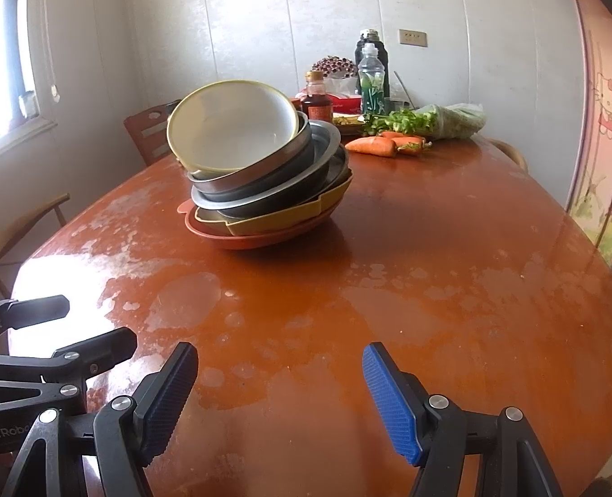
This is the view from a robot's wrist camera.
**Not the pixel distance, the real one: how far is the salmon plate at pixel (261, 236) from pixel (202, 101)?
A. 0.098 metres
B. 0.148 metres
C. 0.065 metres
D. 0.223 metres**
B

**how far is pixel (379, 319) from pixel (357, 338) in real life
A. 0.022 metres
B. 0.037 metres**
A

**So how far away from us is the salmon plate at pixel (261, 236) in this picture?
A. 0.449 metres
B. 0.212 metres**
B

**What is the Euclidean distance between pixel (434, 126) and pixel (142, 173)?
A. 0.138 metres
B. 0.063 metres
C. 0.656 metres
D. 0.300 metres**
C

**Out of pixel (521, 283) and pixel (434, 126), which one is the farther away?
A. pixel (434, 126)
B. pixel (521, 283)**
A

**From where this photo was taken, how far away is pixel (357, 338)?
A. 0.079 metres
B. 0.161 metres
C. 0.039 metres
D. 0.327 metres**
B

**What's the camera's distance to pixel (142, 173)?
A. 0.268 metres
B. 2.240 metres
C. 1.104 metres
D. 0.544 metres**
D

